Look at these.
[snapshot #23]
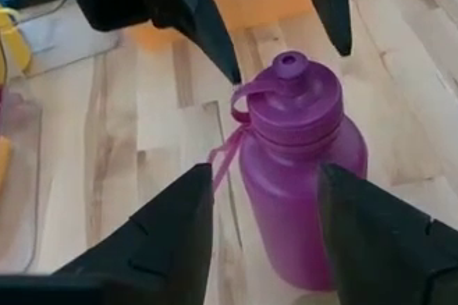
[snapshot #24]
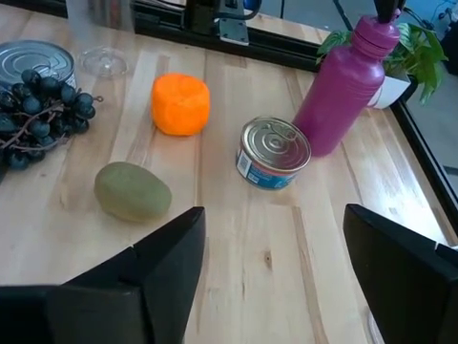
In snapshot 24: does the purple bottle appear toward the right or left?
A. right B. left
A. right
